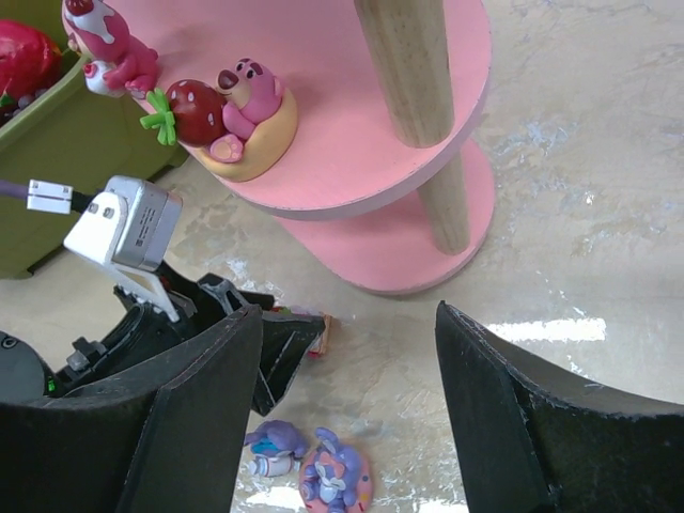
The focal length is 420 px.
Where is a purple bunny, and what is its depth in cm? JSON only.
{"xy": [333, 475], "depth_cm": 30.7}
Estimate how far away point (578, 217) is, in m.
0.360
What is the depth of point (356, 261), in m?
0.378
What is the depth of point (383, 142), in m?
0.211
